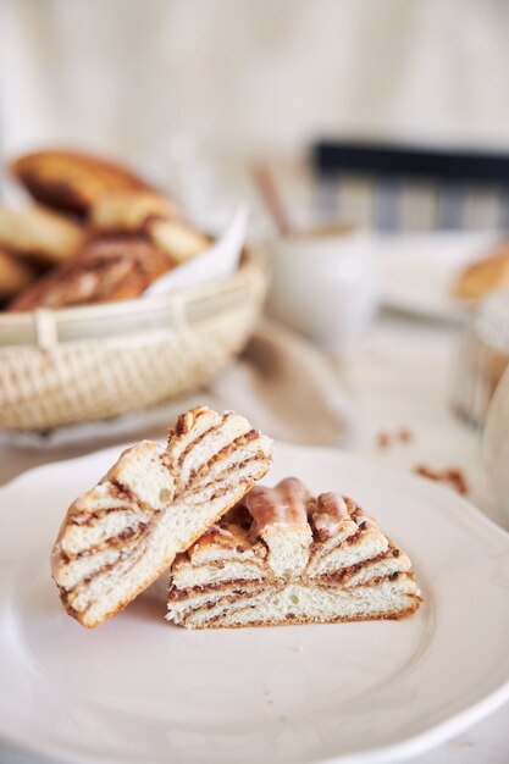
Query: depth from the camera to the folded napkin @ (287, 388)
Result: About 89.4 cm.
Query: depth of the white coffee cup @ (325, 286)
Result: About 97.4 cm.
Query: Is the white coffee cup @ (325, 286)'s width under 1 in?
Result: no
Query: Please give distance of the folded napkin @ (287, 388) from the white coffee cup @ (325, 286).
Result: About 11.6 cm.
